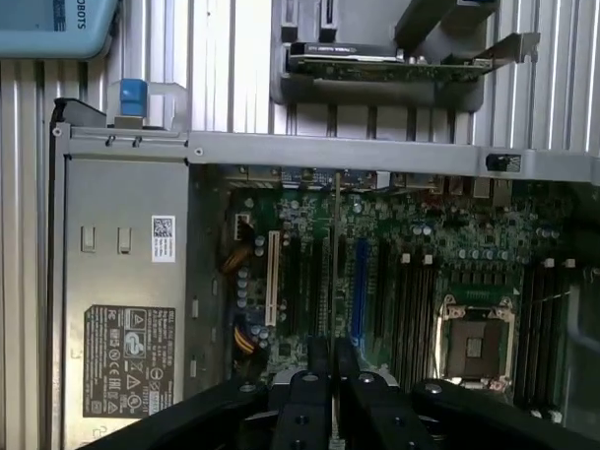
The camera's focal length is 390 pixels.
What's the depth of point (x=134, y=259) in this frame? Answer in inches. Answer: Approximately 8.3 inches.
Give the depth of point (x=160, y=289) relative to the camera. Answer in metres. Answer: Approximately 0.213 metres.
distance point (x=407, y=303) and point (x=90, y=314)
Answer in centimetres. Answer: Approximately 26.8 centimetres.
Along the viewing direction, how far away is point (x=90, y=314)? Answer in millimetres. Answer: Approximately 211 millimetres.
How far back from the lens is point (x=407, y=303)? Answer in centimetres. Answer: Approximately 36.5 centimetres.
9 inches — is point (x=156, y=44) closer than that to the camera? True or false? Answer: False.
